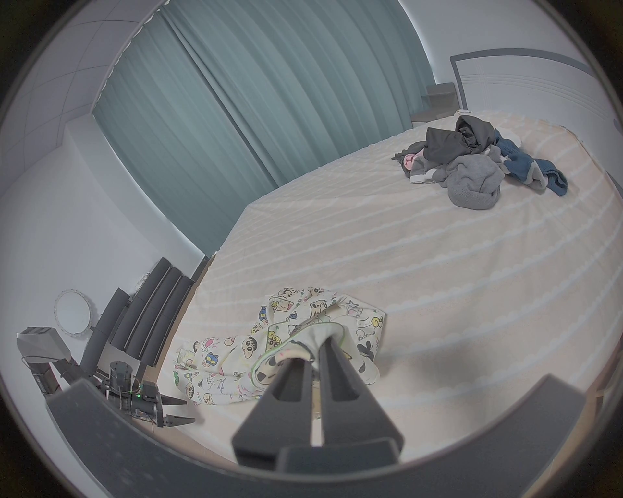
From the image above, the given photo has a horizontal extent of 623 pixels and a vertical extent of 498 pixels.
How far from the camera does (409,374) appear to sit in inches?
7.44

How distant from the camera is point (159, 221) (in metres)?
1.719

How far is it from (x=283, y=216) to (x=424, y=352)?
2.510 feet

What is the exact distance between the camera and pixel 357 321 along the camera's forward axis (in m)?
0.288

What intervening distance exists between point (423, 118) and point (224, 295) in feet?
6.089

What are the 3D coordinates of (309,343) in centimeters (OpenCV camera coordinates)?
(-0.1, 4.7, 7.7)

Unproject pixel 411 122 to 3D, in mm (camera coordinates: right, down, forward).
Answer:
(909, -1143, 1149)

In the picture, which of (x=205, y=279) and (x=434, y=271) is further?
(x=205, y=279)

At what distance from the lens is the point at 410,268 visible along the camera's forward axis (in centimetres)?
31.1

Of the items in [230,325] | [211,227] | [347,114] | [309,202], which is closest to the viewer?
[230,325]

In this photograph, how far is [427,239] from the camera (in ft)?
1.091

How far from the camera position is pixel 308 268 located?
1.536 ft

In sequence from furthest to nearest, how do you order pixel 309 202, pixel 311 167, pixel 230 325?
1. pixel 311 167
2. pixel 309 202
3. pixel 230 325

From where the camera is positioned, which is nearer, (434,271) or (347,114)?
(434,271)

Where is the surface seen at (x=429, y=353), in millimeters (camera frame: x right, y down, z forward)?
(179, 157, 194)

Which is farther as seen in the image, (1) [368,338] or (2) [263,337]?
(2) [263,337]

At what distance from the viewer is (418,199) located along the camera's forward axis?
432 mm

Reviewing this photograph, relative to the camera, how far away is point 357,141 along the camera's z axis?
1260 millimetres

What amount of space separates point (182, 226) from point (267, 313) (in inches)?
91.19

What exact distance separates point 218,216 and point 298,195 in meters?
1.413

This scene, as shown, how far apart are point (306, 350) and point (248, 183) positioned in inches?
69.08

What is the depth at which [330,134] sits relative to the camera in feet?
4.029

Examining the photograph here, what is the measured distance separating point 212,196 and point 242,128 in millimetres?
857
